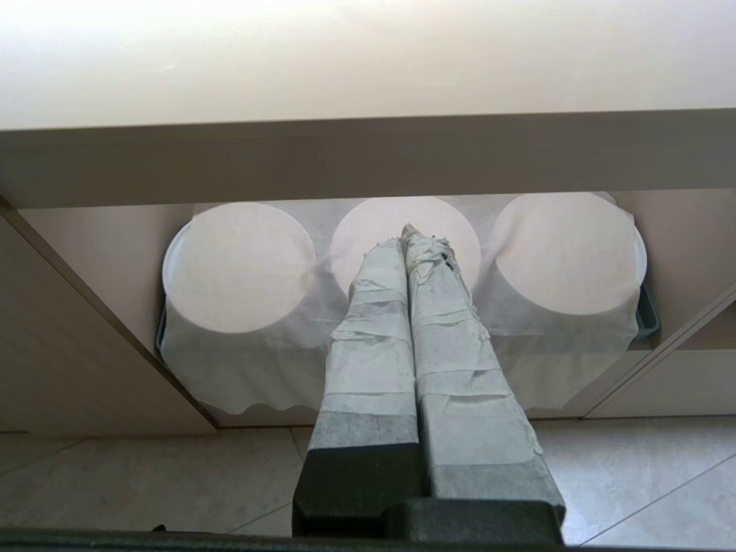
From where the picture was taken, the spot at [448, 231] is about 32.3 inches away.
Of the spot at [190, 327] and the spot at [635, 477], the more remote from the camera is the spot at [635, 477].
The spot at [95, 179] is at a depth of 16.7 inches.
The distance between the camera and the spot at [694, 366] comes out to 34.5 inches.
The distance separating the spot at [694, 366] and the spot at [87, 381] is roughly 41.6 inches.
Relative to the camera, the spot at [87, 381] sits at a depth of 31.9 inches.
